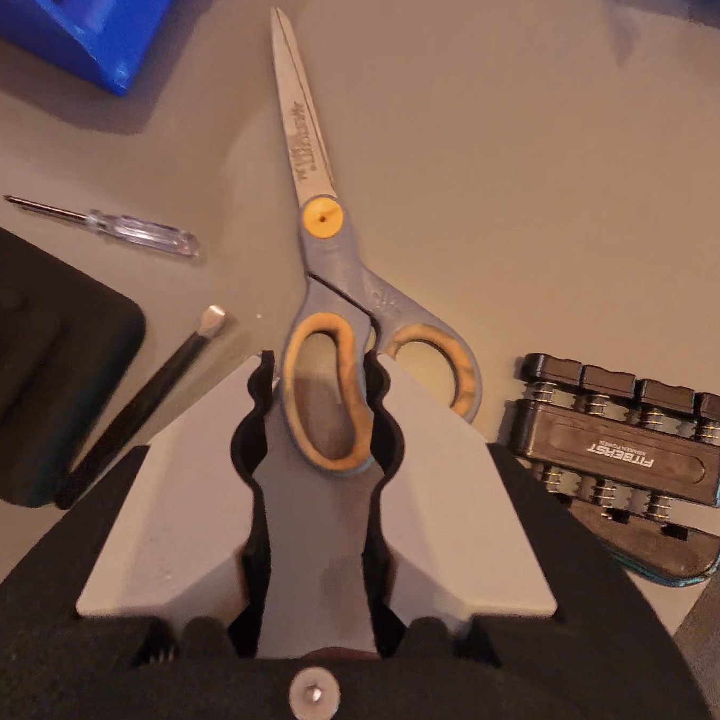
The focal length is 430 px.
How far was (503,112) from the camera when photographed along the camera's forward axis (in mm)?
207

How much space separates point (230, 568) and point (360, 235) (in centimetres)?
16.3

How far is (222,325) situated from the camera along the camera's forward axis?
0.190 meters

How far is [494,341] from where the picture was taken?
196 millimetres

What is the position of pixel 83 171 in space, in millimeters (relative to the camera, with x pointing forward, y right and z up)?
(199, -131, 87)

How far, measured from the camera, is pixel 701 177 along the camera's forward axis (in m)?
0.205

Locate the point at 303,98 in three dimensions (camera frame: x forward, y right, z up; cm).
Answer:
(19.7, -2.6, 11.2)

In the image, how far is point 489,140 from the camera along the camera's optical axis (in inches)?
8.09

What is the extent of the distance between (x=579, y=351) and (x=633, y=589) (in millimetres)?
145

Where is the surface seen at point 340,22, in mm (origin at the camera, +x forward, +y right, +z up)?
(209, -11, 150)

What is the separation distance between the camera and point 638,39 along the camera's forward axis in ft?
0.692

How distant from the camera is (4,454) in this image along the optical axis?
162 mm

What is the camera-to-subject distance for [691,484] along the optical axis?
0.174 metres

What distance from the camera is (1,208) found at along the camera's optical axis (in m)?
0.196
